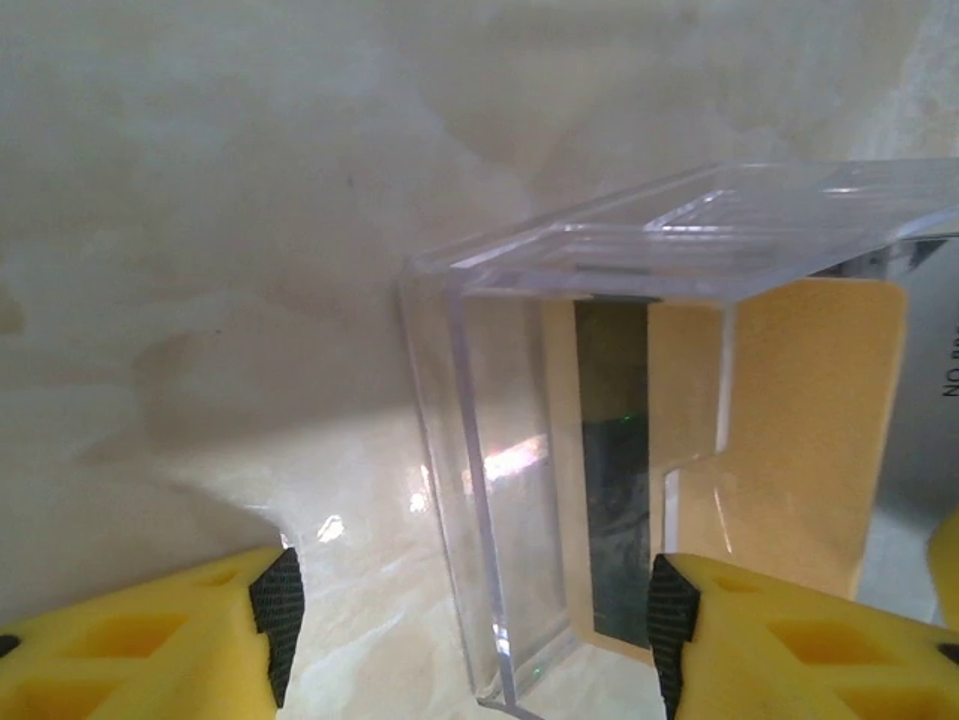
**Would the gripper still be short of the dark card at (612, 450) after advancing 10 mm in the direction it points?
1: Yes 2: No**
1: Yes

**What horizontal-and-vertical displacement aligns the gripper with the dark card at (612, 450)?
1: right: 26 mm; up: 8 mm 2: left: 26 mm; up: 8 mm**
1: right: 26 mm; up: 8 mm

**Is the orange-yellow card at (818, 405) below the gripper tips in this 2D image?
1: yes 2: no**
2: no

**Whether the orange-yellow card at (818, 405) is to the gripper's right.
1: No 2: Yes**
2: Yes

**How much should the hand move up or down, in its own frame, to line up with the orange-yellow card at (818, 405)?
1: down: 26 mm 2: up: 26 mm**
2: up: 26 mm

